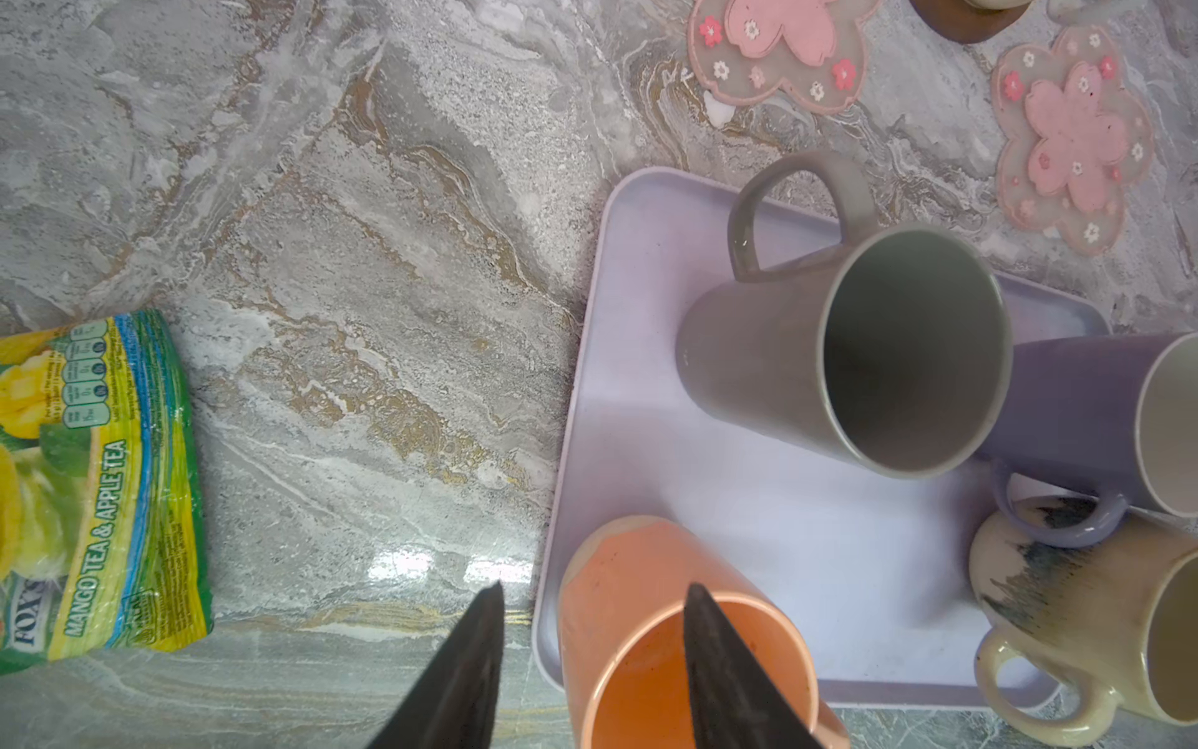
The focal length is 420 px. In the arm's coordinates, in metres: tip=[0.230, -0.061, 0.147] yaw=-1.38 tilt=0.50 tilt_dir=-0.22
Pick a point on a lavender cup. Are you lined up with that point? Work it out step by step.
Lavender cup: pixel (1069, 416)
Where the gripper would land: (536, 466)
Offset right in the image: about 0.282 m
Offset up in the image: about 0.024 m
Image right, in the arm's axes = (cos(yaw), sin(yaw)) = (cos(-1.38), sin(-1.38)) = (0.190, -0.982)
Image up, in the arm's axes = (-sin(yaw), cos(yaw)) = (0.982, 0.190)
Move = offset right * image right + offset up * image up = 0.282 * (0.190, -0.982) + 0.024 * (0.982, 0.190) = (0.077, -0.272) m
Target = tip + move = (0.230, -0.061) + (0.077, -0.272) = (0.307, -0.333) m
Distance to move = sqrt(0.077^2 + (-0.272)^2) = 0.283 m
Lined up (within 0.02 m)? 0.283 >= 0.02, so no
